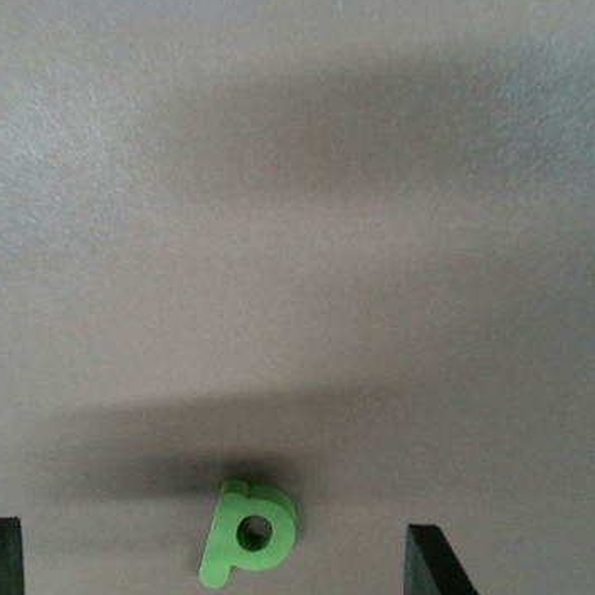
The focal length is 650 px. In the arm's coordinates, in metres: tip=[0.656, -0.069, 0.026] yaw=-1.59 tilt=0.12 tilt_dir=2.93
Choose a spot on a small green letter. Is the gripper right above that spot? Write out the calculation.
Small green letter: at (241, 545)
Where the gripper would land: (221, 507)
Gap right in the image ≈ 0.005 m
Gap up in the image ≈ -0.013 m
Image right, in the arm's axes = (cos(yaw), sin(yaw)) = (cos(-1.59), sin(-1.59)) = (-0.019, -1.000)
Image up, in the arm's axes = (-sin(yaw), cos(yaw)) = (1.000, -0.019)
Move = gap right · image right + gap up · image up = 0.005 · (-0.019, -1.000) + (-0.013) · (1.000, -0.019) = (-0.013, -0.005) m
Goal = tip + move = (0.656, -0.069) + (-0.013, -0.005) = (0.643, -0.074) m
Length of the move = √((-0.013)² + (-0.005)²) = 0.014 m
Lined up (within 0.02 m)? 0.014 < 0.02, so yes
